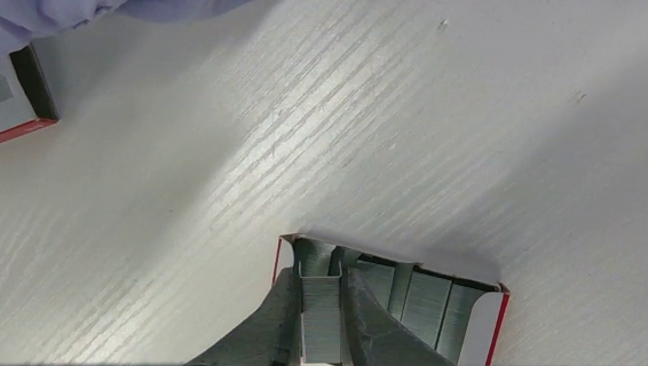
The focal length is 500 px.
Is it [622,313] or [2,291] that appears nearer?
[622,313]

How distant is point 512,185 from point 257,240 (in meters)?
0.086

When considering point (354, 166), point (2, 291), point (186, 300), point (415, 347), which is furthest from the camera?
point (2, 291)

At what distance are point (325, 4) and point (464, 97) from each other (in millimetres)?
51

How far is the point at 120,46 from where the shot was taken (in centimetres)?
17.7

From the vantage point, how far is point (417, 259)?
0.519 ft

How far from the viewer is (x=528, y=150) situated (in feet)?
0.477

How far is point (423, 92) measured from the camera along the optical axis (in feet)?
0.497

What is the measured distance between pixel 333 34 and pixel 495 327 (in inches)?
4.03

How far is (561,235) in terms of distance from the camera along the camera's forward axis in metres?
0.146

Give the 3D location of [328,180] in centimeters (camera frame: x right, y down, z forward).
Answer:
(0.1, -0.1, 16.3)

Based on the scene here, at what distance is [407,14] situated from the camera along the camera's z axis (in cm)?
15.0

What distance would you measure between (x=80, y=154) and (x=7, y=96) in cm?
3.1

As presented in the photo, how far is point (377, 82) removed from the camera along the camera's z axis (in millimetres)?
155

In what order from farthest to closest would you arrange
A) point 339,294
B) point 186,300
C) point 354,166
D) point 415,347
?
point 186,300, point 354,166, point 339,294, point 415,347

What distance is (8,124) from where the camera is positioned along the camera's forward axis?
0.181 meters

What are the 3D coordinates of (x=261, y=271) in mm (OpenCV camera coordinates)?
(-22, 32, 174)

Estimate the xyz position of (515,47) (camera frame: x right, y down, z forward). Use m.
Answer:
(0.055, -0.038, 0.143)

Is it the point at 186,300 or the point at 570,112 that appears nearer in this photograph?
the point at 570,112

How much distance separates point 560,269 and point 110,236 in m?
0.159

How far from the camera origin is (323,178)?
163mm

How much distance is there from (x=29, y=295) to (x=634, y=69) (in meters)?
0.233

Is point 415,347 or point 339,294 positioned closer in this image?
point 415,347
